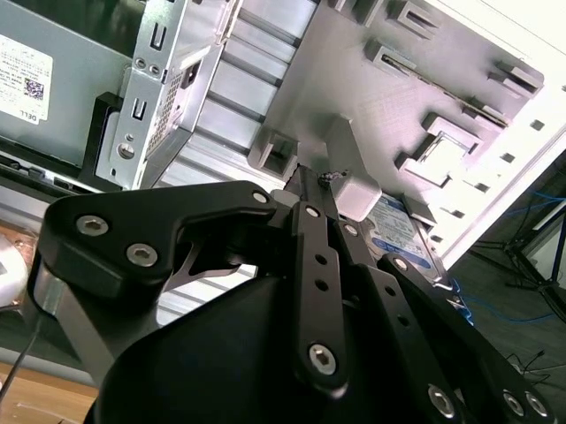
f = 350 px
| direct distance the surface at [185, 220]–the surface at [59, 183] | 16 cm |
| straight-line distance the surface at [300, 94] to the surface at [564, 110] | 26 cm |
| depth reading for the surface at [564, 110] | 34 cm |
